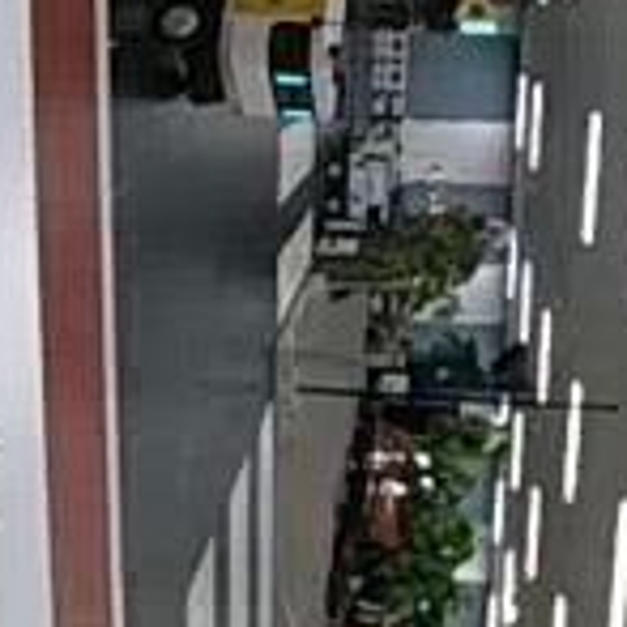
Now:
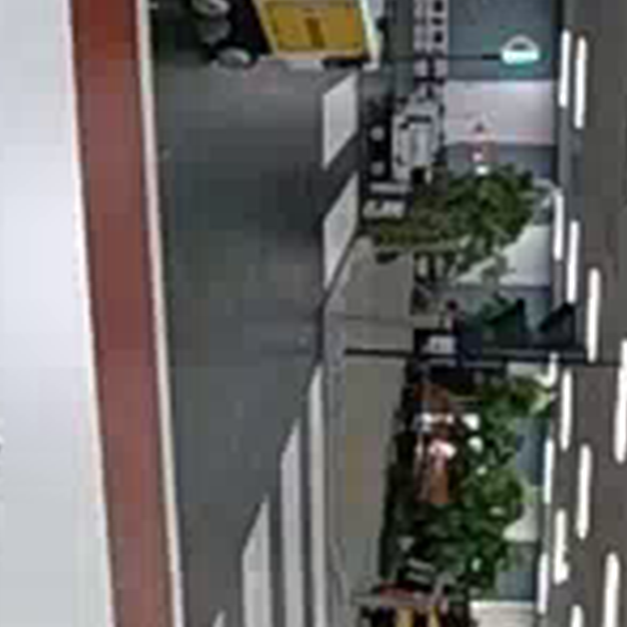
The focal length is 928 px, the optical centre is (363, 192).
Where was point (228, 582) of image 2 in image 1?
[173, 619]
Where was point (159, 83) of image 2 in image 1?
[118, 119]
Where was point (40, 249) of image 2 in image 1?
out of view
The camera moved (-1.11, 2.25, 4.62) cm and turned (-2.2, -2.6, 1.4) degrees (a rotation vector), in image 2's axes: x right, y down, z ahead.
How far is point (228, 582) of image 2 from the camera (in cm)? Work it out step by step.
Same point in image 1: (173, 619)
Lens distortion: small
Corrected for the turn = (173, 619) rotated by (2.2, 2.6, -1.4) degrees = (229, 577)
Disparity in y = 577 − 582 = -5 px, too small to triangulate
Estimated depth ≈ 428.5 cm
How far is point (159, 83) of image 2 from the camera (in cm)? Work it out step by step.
Same point in image 1: (118, 119)
Lens distortion: small
Corrected for the turn = (118, 119) rotated by (2.2, 2.6, -1.4) degrees = (160, 89)
Disparity in y = 89 − 83 = 6 px, too small to triangulate
Estimated depth ≈ 328.1 cm
